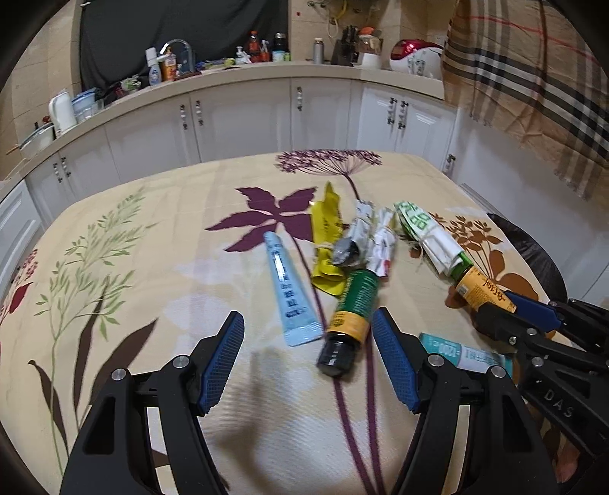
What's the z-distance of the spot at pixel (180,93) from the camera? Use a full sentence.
The distance from the camera to the spot at pixel (180,93) is 67.7 centimeters.
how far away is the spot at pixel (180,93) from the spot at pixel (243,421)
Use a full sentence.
A string stretched from the spot at pixel (243,421) to the spot at pixel (180,93) would measure 106.5 centimeters.
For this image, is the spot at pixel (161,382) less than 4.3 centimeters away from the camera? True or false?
false
